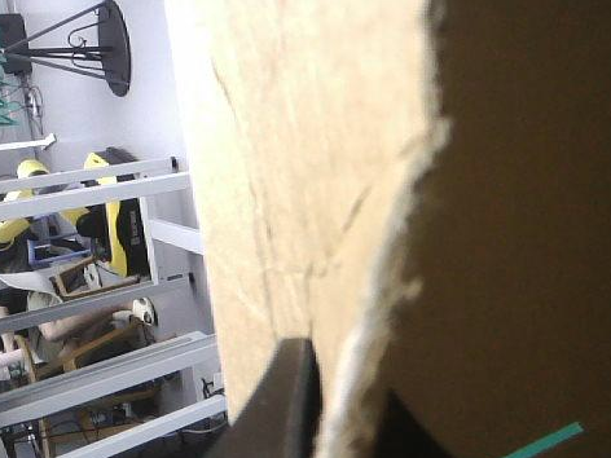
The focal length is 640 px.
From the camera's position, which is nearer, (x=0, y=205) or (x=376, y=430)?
(x=376, y=430)

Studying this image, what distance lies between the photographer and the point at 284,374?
0.327ft

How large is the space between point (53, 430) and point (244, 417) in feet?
10.403

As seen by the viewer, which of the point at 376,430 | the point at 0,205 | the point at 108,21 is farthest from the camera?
the point at 108,21

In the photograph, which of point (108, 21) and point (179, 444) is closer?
point (179, 444)

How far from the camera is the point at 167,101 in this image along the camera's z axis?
277.0cm

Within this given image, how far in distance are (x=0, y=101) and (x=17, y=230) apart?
0.700m

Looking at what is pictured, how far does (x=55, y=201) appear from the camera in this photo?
175.2 centimetres

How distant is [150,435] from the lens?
1.890 meters

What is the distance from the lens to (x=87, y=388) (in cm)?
182.1

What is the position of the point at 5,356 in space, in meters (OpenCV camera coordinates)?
(-1.368, 0.583, 2.987)

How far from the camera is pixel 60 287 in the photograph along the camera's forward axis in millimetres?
3408

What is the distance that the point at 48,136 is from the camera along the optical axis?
14.380 ft

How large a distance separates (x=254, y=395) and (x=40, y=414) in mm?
1844

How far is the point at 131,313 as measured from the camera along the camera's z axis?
333.4cm

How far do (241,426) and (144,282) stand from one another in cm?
305.6

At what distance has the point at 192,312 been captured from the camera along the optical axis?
284.4 cm

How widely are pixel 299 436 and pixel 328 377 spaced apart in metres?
0.020

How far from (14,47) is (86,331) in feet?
5.335

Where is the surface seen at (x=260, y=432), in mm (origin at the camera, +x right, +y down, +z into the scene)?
(-6, 26, 84)

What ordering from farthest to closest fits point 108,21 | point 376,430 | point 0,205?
point 108,21 > point 0,205 > point 376,430

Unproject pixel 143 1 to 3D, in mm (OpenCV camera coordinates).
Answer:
(-707, -993, 2794)
